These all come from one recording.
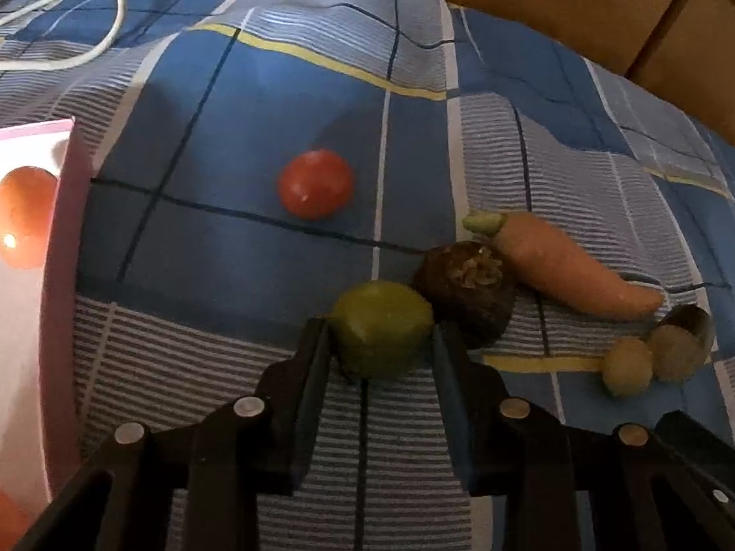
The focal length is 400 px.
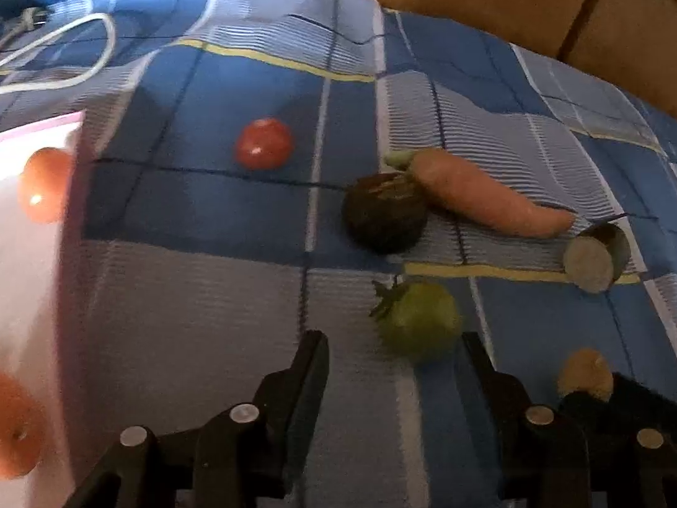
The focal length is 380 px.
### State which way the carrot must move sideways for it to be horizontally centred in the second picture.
left

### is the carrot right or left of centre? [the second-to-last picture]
right

